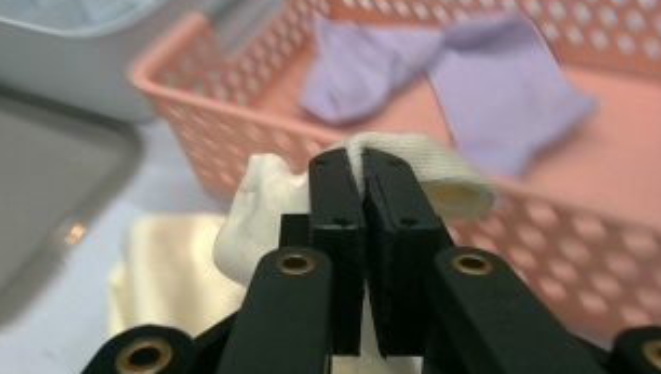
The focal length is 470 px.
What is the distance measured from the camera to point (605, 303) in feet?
0.623

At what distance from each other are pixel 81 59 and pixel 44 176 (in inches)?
3.18

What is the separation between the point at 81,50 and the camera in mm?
269

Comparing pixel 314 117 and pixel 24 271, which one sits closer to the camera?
pixel 24 271

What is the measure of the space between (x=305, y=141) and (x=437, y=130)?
11.4 cm

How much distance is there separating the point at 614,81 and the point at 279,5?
0.226 m

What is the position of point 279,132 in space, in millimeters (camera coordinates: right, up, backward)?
(-22, 23, -198)

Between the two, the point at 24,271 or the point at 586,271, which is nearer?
the point at 586,271

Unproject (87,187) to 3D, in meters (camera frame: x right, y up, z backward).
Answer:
(-0.152, 0.000, -0.287)

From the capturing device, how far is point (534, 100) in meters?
0.281

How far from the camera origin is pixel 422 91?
1.004ft

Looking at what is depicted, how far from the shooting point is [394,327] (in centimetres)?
8.0

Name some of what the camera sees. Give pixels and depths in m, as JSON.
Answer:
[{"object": "pink basket", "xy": [614, 223], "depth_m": 0.154}]

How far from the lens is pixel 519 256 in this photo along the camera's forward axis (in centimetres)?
19.1

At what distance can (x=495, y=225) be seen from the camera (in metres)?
0.183

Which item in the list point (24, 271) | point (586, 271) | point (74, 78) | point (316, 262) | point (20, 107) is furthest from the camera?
point (20, 107)

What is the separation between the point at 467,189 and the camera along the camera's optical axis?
0.432 ft

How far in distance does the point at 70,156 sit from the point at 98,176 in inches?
1.30
